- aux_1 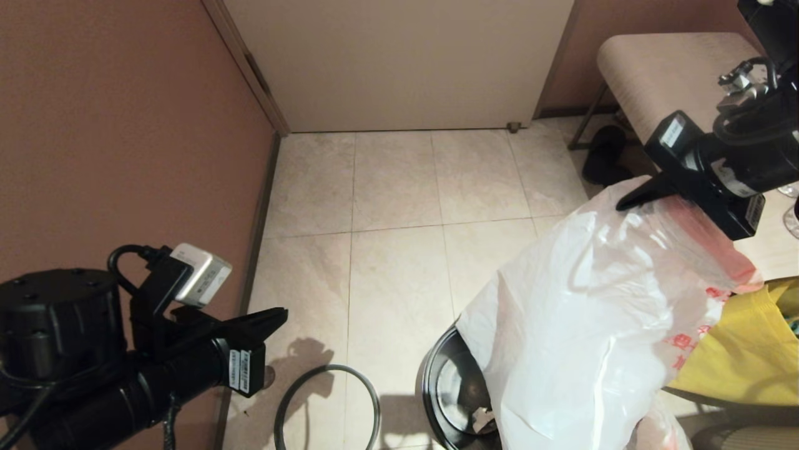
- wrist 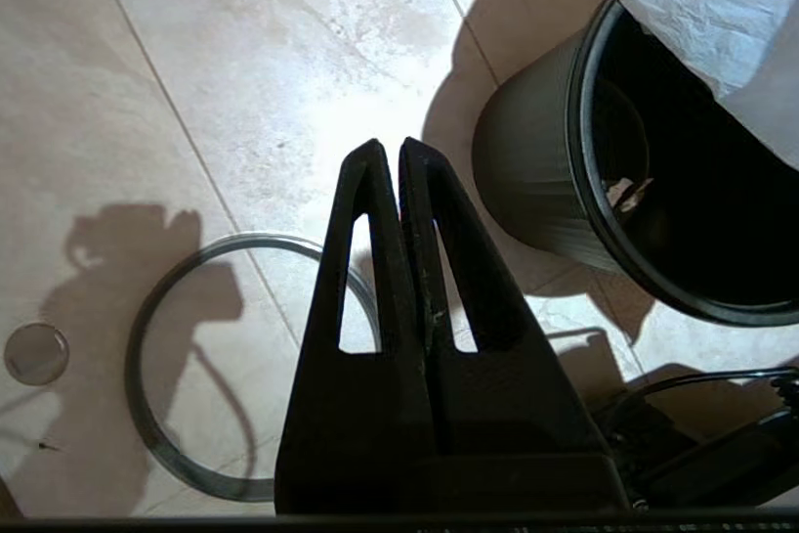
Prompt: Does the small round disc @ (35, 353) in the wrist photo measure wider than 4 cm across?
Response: yes

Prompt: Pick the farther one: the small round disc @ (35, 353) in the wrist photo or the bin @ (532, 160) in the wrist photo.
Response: the small round disc

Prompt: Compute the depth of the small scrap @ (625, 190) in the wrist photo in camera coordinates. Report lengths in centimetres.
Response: 64.8 cm

